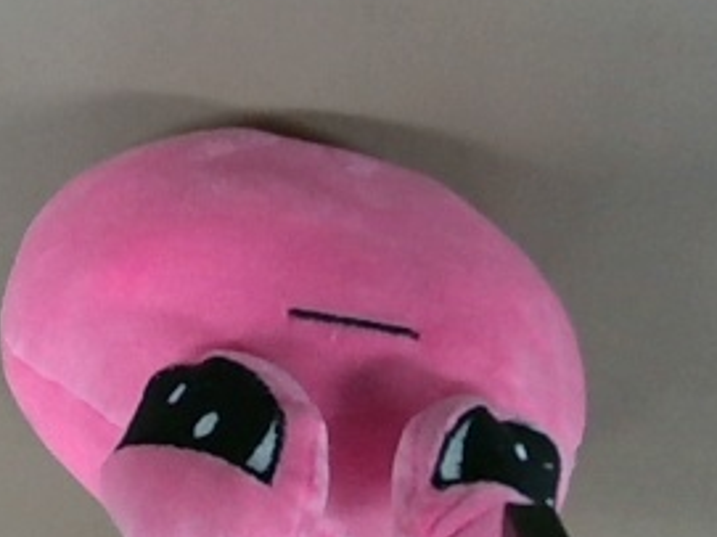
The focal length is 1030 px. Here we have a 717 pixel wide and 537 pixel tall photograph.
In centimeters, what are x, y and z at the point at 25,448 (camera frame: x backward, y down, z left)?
(-43.3, 7.6, 14.2)

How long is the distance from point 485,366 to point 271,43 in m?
0.153

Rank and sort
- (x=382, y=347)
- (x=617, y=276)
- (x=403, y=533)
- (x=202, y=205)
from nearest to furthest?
(x=403, y=533) → (x=382, y=347) → (x=202, y=205) → (x=617, y=276)

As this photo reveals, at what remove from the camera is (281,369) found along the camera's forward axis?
257 millimetres

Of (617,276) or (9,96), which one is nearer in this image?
(9,96)

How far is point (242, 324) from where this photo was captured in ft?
0.874

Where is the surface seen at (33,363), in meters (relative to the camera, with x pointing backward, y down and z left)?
(-0.300, 0.028, 0.096)

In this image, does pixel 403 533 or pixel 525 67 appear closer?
pixel 403 533

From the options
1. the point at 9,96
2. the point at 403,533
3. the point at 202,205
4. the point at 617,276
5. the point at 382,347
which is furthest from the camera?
the point at 617,276

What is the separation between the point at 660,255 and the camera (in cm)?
41.2

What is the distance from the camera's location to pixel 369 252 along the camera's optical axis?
0.936 feet

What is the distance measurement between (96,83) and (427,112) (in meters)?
0.123

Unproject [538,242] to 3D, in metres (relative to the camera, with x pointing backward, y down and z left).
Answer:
(-0.406, -0.011, -0.069)

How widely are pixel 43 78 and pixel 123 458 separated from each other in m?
0.185

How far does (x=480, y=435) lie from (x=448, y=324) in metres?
0.043

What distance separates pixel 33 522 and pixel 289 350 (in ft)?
0.787

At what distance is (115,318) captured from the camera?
0.277 meters

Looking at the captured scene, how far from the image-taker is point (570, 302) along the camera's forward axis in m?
0.418

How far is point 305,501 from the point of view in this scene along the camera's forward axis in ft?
0.737

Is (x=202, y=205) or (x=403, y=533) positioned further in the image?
(x=202, y=205)

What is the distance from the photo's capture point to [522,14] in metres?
0.368

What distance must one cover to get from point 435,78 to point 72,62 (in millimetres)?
133

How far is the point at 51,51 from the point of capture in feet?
1.189
